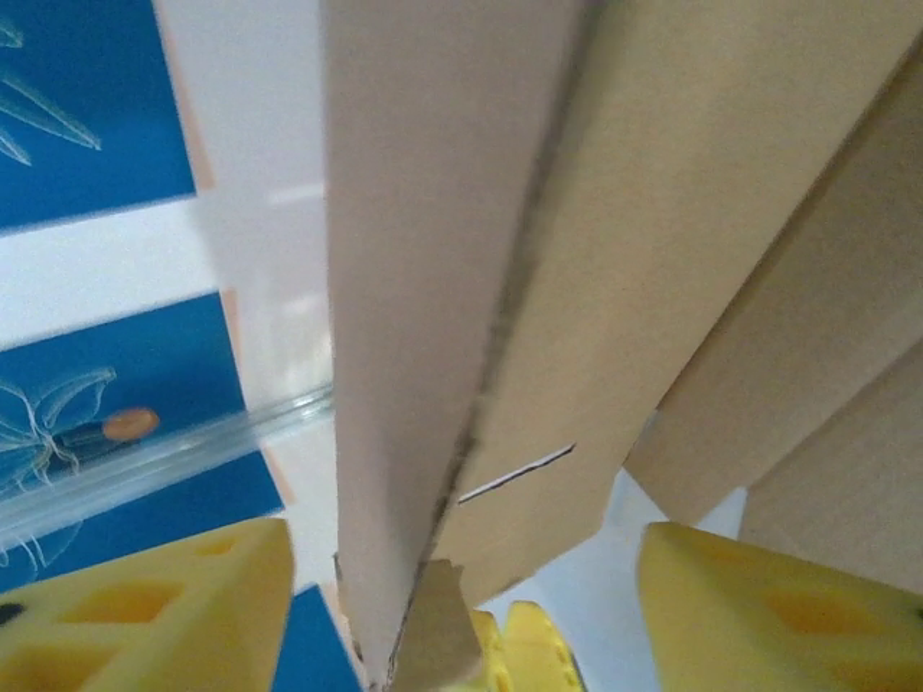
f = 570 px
Query: Forward gap along the gripper's pointing direction between gripper tips and the cardboard located at [825, 316]?
Result: Approximately 10.0 cm.
Query: What left-right shift would put the TCP in line with the cardboard located at [825, 316]?
Result: It's 11.7 cm right.
